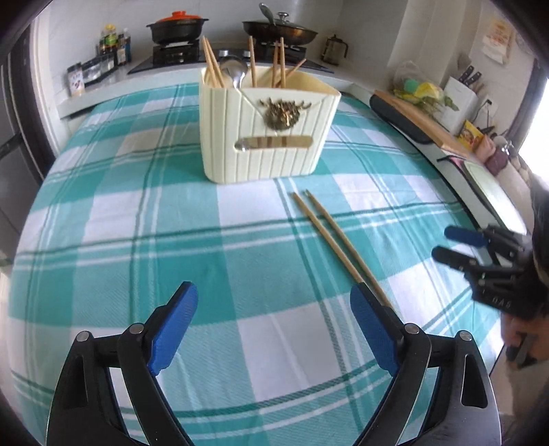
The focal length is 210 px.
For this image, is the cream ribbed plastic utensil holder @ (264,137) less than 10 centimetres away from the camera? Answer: No
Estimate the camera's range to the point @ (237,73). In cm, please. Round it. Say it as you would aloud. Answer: Twenty-three centimetres
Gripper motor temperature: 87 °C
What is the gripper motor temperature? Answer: The gripper motor temperature is 87 °C.
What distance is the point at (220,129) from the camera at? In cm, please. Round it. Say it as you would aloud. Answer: Twenty centimetres
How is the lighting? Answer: The scene is bright and evenly lit, with daylight coming from a window on the right.
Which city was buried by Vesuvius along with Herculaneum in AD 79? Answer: Pompeii was buried by the eruption of Vesuvius in AD 79.
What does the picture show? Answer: A robot gripper's view of a kitchen with a blue-green striped table, a pair of sticks lying on it, a cream utensil holder and pans on a stove behind.
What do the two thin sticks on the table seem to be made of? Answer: Brown wood
